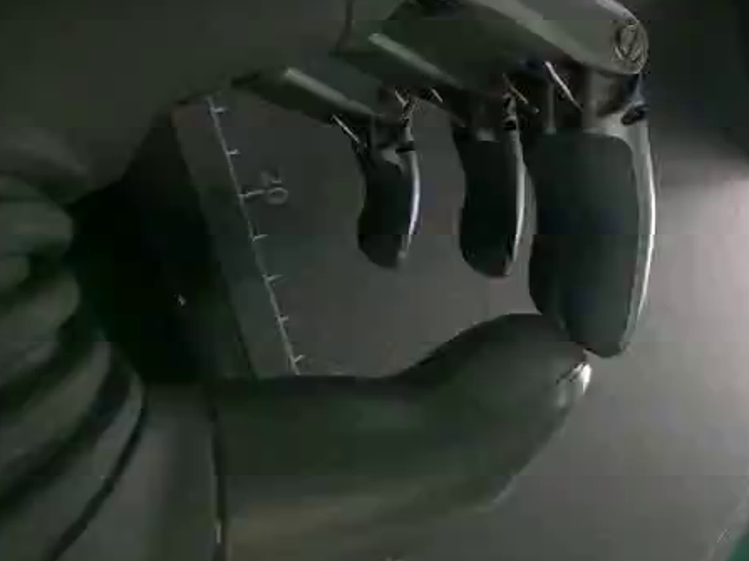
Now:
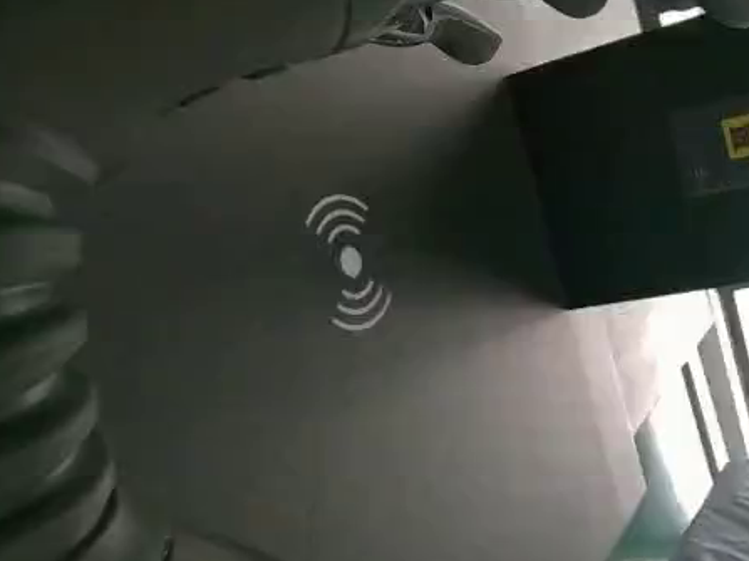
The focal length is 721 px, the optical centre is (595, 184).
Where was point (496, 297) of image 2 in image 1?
[702, 149]
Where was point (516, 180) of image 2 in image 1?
[720, 27]
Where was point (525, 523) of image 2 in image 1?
[731, 387]
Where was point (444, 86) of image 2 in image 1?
out of view
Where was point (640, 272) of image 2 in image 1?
out of view
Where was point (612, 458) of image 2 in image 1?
out of view
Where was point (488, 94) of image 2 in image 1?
out of view
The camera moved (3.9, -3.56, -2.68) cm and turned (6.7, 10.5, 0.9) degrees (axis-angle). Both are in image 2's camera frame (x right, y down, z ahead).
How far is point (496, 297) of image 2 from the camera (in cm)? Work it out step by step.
Match in image 1: (702, 149)
Lens distortion: small
Without the rotation = (702, 149) rotated by (-6.7, -10.5, -0.9) degrees = (569, 233)
Shift in x = 569 - 496 = 73 px
Pixels from centre = 569 - 595 = -26 px
Depth = (focal length * move right - pixels from centre * move ahead) / shift = (721 * 3.9 - (-26) * (-2.68)) / 73 = (2811.9 - 69.68) / 73 = 2742.22 / 73 = 37.6 cm
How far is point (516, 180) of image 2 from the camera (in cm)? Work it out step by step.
Match in image 1: (720, 27)
Lens distortion: small
Without the rotation = (720, 27) rotated by (-6.7, -10.5, -0.9) degrees = (584, 114)
Shift in x = 584 - 516 = 68 px
Pixels from centre = 584 - 595 = -11 px
Depth = (focal length * move right - pixels from centre * move ahead) / shift = (721 * 3.9 - (-11) * (-2.68)) / 68 = (2811.9 - 29.48) / 68 = 2782.42 / 68 = 40.9 cm
